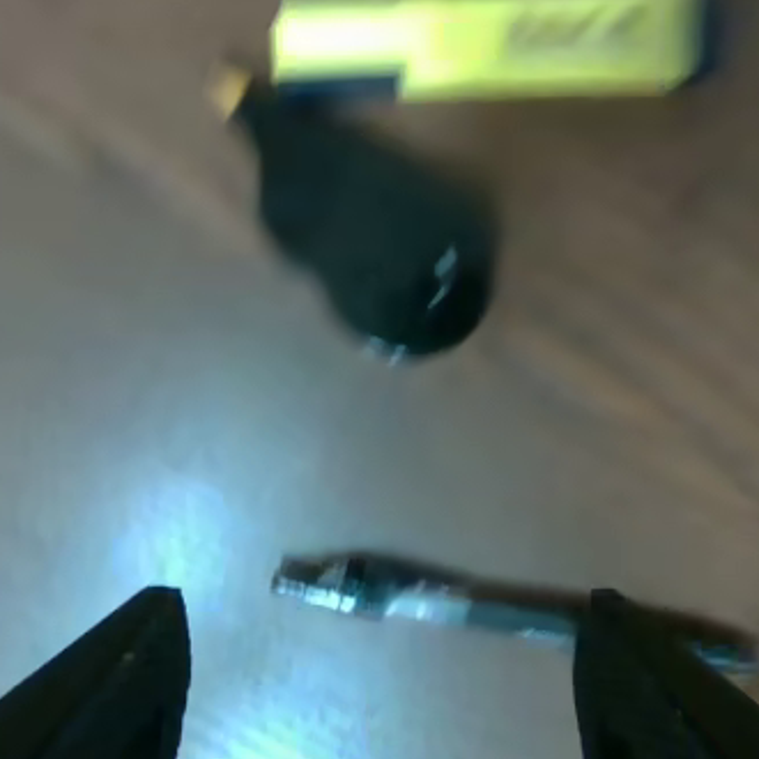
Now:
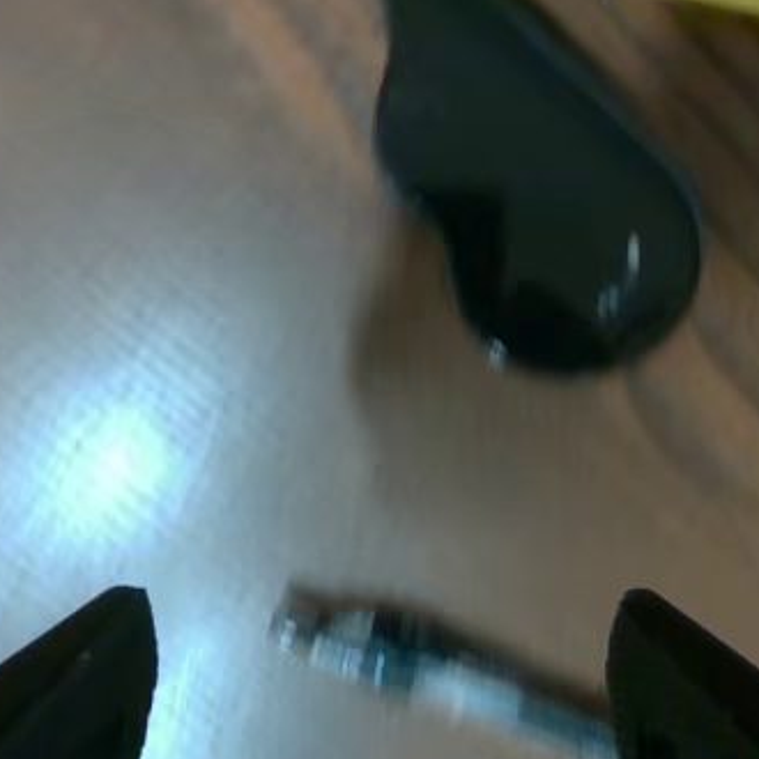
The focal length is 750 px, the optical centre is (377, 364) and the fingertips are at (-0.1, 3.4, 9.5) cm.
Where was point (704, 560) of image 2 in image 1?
[579, 468]
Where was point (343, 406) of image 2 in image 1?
[294, 417]
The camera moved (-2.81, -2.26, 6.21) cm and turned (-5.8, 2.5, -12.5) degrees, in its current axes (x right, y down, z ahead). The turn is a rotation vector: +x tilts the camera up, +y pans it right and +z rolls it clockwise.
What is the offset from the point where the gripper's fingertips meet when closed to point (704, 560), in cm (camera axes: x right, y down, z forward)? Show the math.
In image 1: (579, 468)
Lens distortion: small
Without the rotation = (579, 468) rotated by (5.8, -2.5, 12.5) degrees = (524, 428)
Parallax in x = 524 - 704 = -180 px
Pixels from centre = 524 - 377 = 147 px
Depth = (focal length × move right - pixels from centre × move ahead) / parallax = (750 × (-2.81) - 147 × 6.21) / (-180) = (-2107.5 - 912.87) / (-180) = -3020.37 / (-180) = 16.8 cm
Right of the camera = (x - centre x) × depth / focal length = (704 - 377) × 16.8 / 750 = 7.3 cm
Down from the camera = (y - centre y) × depth / focal length = (560 - 364) × 16.8 / 750 = 4.4 cm
Offset = (right, down, depth) - fingertips = (7.3, 4.4, 16.8) - (-0.1, 3.4, 9.5) = (7.4, 1.0, 7.3) cm
Between the fingers? no
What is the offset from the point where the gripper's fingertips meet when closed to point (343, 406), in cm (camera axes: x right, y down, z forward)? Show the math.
In image 1: (294, 417)
Lens distortion: small
Without the rotation = (294, 417) rotated by (5.8, -2.5, 12.5) degrees = (260, 319)
Parallax in y = 319 - 406 = -87 px
Pixels from centre = 319 - 364 = -45 px
Depth = (focal length × move down - pixels from centre × move ahead) / parallax = (750 × (-2.26) - (-45) × 6.21) / (-87) = (-1695 - (-279.45)) / (-87) = -1415.55 / (-87) = 16.3 cm
Right of the camera = (x - centre x) × depth / focal length = (343 - 377) × 16.3 / 750 = -0.7 cm
Down from the camera = (y - centre y) × depth / focal length = (406 - 364) × 16.3 / 750 = 0.9 cm
Offset = (right, down, depth) - fingertips = (-0.7, 0.9, 16.3) - (-0.1, 3.4, 9.5) = (-0.6, -2.5, 6.8) cm
Between the fingers? no
